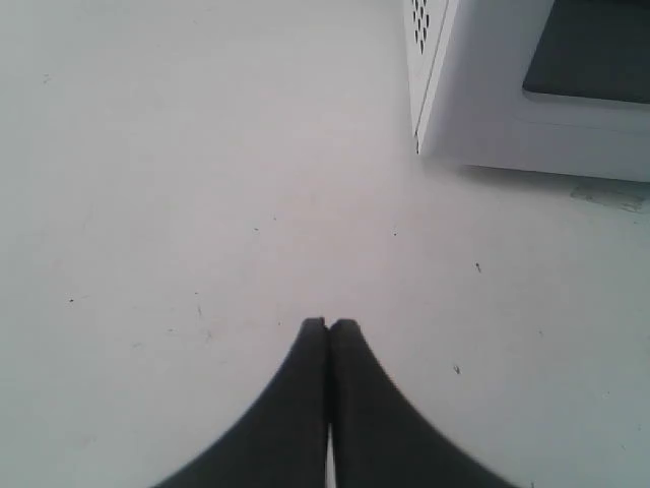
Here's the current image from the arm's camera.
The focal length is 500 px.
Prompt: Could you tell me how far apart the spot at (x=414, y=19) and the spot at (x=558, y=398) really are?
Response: Around 34.0 centimetres, point to point.

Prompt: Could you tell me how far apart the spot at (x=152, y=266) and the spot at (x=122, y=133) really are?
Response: Around 14.3 centimetres, point to point.

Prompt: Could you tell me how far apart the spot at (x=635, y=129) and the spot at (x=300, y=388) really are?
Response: Around 33.0 centimetres, point to point.

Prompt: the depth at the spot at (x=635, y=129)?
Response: Around 32.7 centimetres.

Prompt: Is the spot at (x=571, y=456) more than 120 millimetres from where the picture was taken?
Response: yep

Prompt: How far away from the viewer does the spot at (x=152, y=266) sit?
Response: I'd estimate 28.9 centimetres.

